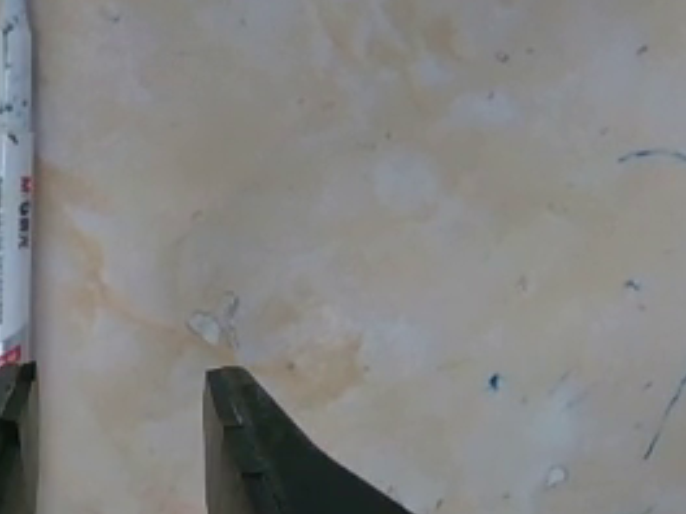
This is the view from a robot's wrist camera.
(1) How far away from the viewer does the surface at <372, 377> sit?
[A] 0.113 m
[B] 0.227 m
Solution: B
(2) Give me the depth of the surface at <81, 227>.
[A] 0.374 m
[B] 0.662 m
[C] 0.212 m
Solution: C
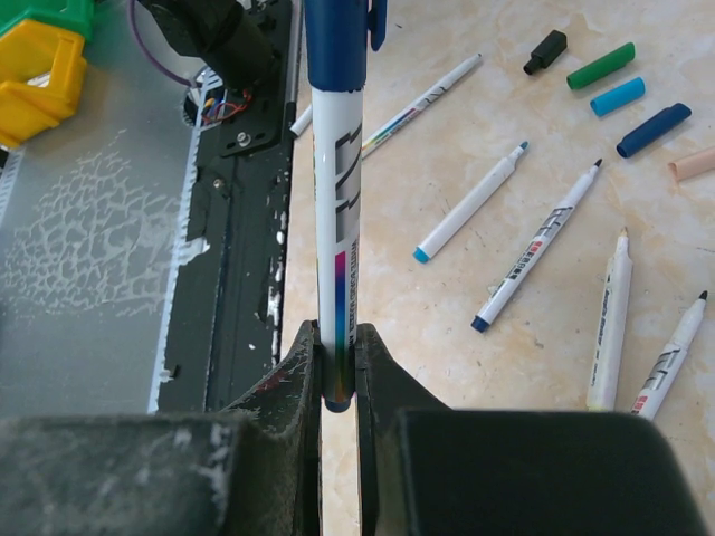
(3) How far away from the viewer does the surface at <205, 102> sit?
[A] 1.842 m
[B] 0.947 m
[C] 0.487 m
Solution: C
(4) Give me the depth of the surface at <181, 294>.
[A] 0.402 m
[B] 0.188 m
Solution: A
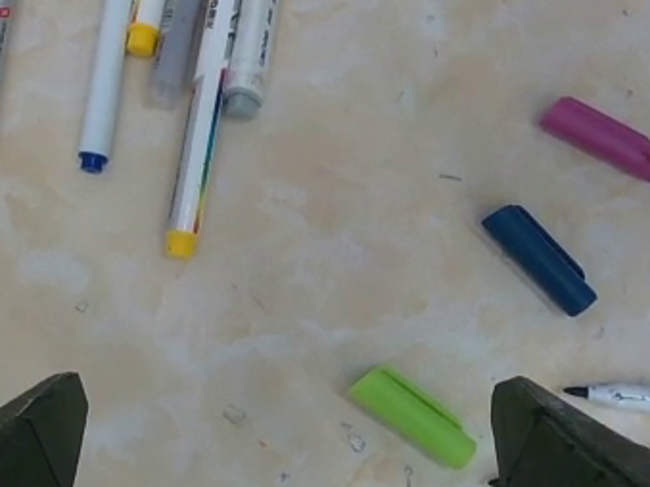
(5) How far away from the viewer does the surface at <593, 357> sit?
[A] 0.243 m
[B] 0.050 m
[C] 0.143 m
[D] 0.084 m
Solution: A
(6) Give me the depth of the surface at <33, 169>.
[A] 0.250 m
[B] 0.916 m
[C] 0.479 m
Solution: A
